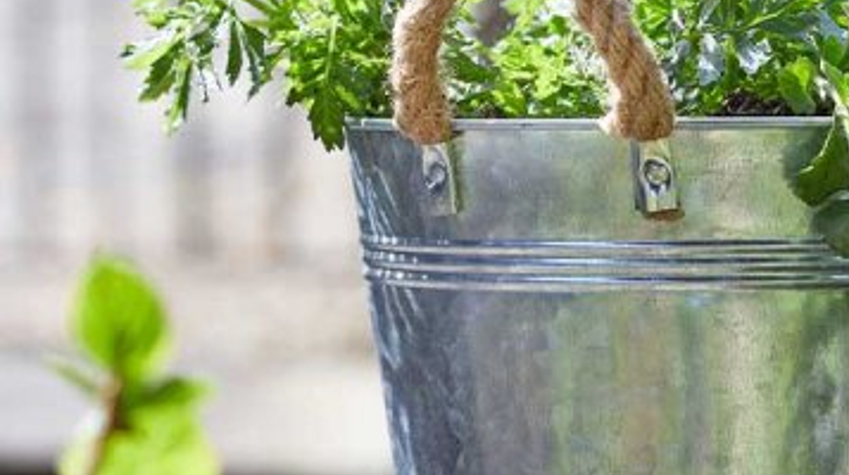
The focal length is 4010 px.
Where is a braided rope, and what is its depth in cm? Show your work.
Location: (590, 8)
Endpoints: (405, 3), (652, 53)
Size in the image = √((652 - 405)² + (53 - 3)²) = 252 px
True size ≈ 8.6 cm
Depth = focal length × true size / size in the image = 4010 × 8.6 / 252 = 136.8 cm
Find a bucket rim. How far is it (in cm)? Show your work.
Location: (595, 124)
Endpoints: (348, 124), (828, 119)
Size in the image = √((828 - 348)² + (124 - 119)²) = 480 px
True size ≈ 16.8 cm
Depth = focal length × true size / size in the image = 4010 × 16.8 / 480 = 140.3 cm
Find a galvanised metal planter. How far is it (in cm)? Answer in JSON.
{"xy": [657, 438], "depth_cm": 141.6}
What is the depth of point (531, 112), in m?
1.45
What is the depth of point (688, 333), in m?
1.41
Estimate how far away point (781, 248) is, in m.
1.41
